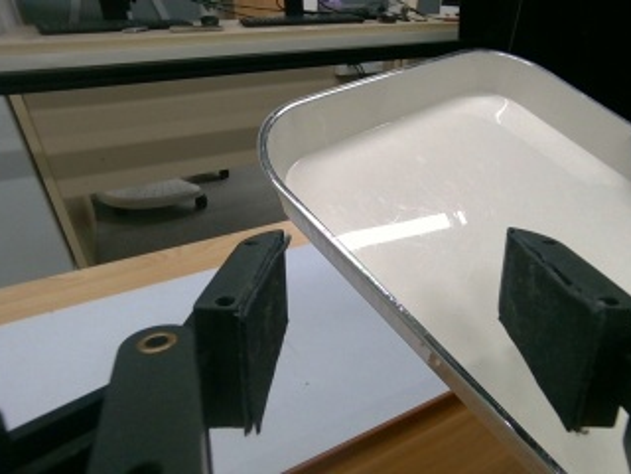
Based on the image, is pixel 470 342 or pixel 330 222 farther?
pixel 330 222

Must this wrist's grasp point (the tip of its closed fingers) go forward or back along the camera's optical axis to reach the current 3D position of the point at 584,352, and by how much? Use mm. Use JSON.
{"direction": "back", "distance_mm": 42}

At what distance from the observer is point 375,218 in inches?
7.22

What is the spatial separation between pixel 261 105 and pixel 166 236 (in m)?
0.669

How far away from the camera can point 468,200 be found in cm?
19.3

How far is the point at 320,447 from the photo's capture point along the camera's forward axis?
24.5 centimetres

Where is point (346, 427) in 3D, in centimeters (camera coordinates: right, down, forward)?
(1.9, 11.4, 25.4)

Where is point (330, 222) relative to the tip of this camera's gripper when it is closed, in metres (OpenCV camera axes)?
(-0.013, -0.013, 0.069)

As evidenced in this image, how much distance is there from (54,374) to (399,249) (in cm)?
26.6

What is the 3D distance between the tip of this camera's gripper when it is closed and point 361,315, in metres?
0.237

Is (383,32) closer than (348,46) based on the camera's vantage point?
No

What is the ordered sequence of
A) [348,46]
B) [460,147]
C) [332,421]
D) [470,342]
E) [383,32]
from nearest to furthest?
1. [470,342]
2. [460,147]
3. [332,421]
4. [348,46]
5. [383,32]

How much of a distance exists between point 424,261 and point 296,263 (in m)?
0.247

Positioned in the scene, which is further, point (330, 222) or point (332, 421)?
point (332, 421)

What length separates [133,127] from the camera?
4.159ft

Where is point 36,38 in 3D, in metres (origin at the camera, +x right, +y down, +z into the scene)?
(-0.729, -0.521, 1.171)

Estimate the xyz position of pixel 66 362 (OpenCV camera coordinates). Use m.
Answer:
(-0.176, 0.089, 0.315)

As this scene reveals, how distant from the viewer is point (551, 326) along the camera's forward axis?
0.261 feet

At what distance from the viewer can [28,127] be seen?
116.5cm

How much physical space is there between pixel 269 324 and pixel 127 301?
32.5cm

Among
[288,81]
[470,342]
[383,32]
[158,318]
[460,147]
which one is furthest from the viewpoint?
[288,81]

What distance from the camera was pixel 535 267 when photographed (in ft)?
0.279

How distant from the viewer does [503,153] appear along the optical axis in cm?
21.5

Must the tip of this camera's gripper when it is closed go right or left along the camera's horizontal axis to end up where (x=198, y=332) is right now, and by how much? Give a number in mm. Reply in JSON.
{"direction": "left", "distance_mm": 38}

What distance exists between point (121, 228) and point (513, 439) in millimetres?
1889

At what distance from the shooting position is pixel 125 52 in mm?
1141

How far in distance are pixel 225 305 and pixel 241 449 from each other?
207 millimetres
